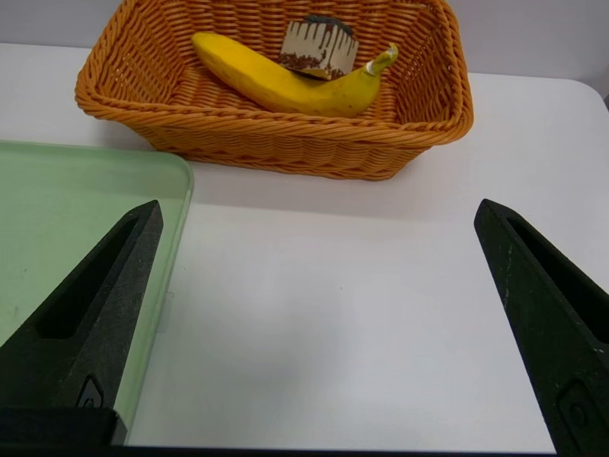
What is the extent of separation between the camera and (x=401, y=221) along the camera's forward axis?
1.161ft

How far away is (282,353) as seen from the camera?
0.924 feet

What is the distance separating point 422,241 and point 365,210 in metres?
0.053

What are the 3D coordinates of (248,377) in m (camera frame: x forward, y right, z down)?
(0.270, -0.037, 0.099)

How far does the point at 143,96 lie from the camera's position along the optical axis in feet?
1.211

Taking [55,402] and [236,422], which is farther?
[236,422]

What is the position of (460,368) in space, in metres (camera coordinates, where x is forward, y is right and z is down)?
(0.284, 0.105, 0.095)

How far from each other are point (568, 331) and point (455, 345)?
22.5 centimetres

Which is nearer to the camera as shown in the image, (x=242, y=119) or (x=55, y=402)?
(x=55, y=402)

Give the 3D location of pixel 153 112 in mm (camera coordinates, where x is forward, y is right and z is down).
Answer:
(285, -107, -81)

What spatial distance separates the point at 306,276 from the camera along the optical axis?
0.317 meters

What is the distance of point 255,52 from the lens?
39.4 centimetres

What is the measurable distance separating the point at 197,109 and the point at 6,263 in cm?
19.0

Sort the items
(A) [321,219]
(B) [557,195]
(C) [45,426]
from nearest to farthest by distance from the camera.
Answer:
(C) [45,426], (A) [321,219], (B) [557,195]

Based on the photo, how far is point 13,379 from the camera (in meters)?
0.065

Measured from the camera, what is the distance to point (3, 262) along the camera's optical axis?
0.303m

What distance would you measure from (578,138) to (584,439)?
1.412 ft

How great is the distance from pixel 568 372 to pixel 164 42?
0.431 m

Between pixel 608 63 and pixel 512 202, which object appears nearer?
pixel 512 202

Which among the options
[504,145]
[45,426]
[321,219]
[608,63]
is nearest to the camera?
[45,426]

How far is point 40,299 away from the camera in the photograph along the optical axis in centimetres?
28.9

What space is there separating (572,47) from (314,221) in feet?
1.117

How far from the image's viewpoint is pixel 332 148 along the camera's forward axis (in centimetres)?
32.1
